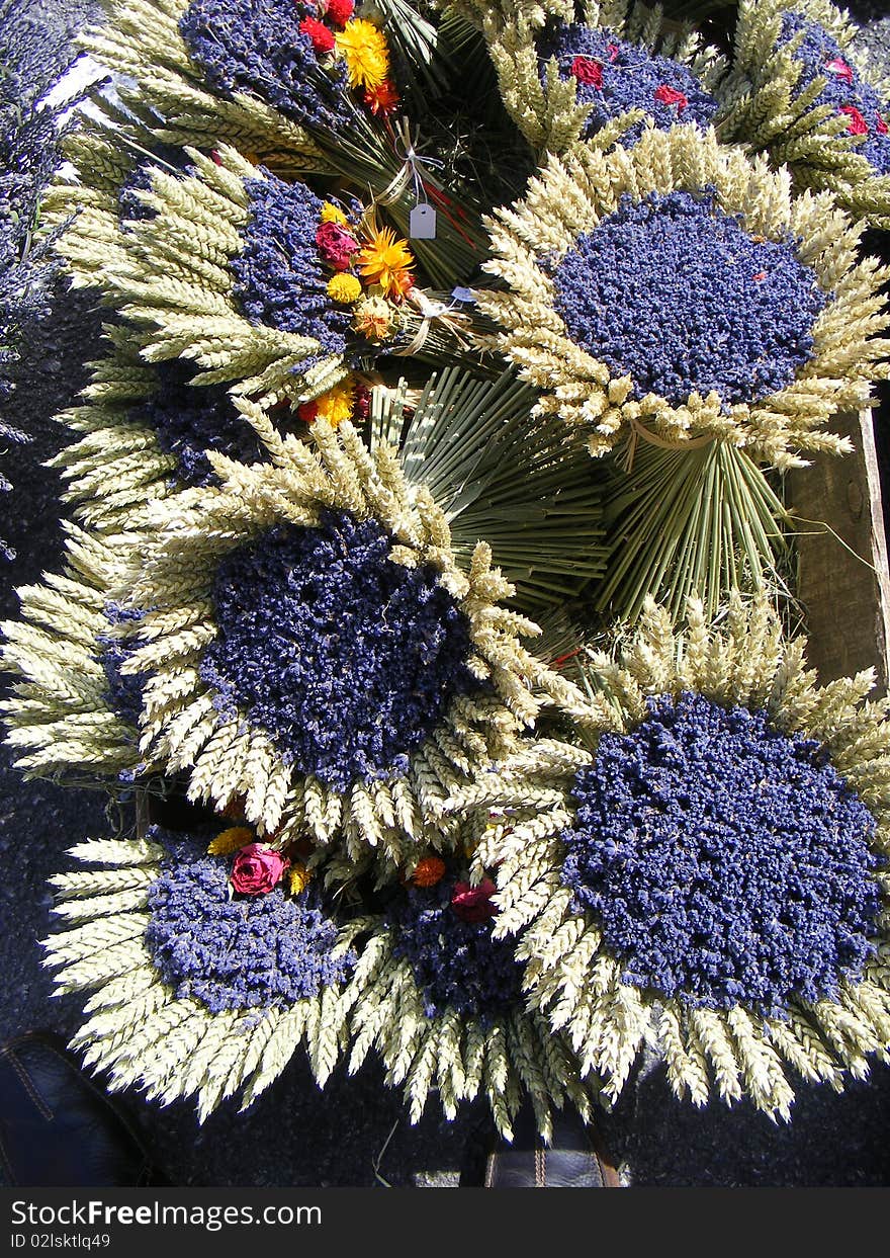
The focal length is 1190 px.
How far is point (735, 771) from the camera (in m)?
0.561
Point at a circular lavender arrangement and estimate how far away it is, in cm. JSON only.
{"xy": [723, 858], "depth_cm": 54.7}
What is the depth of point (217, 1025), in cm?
60.1
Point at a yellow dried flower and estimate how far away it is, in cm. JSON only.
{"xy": [387, 263], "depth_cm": 65.0}
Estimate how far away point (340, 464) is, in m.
0.558
